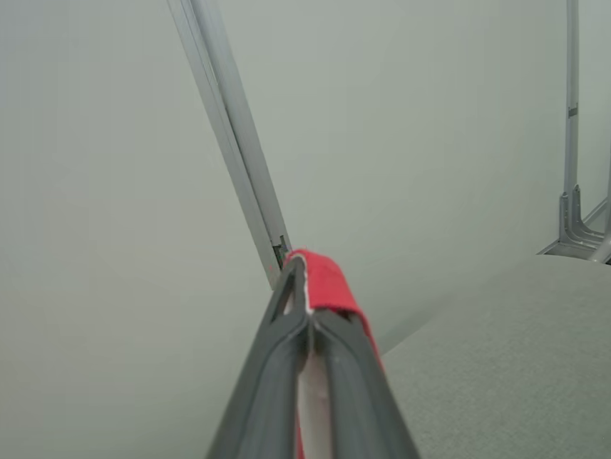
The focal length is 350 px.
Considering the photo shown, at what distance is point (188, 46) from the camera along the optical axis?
48.2 centimetres

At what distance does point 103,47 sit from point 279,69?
249 millimetres

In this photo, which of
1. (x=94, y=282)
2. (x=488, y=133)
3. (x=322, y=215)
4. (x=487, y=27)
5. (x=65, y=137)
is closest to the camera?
(x=65, y=137)

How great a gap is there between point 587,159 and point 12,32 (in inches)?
52.76

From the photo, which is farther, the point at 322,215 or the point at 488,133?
the point at 488,133

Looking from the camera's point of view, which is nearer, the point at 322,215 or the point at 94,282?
the point at 94,282

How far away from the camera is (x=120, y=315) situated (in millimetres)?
523

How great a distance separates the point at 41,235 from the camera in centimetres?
45.3

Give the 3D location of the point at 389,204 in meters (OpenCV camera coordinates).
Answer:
(0.175, -0.052, 0.739)

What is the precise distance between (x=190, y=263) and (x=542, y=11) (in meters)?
0.99

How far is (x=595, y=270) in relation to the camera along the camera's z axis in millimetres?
526

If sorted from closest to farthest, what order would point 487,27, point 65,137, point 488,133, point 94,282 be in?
1. point 65,137
2. point 94,282
3. point 487,27
4. point 488,133

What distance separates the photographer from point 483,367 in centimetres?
42.4

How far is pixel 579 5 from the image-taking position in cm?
85.2

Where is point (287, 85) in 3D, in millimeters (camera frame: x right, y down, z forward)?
(-31, -238, 576)

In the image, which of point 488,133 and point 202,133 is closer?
point 202,133

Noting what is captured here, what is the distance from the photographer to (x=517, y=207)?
94.5cm

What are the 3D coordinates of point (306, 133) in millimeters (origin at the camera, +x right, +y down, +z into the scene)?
(0, -168, 614)

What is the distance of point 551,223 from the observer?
1.04 m

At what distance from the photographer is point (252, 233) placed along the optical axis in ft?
1.97

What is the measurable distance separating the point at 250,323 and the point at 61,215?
1.100 feet

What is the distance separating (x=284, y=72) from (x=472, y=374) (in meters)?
0.51

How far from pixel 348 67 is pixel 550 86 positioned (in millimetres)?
633
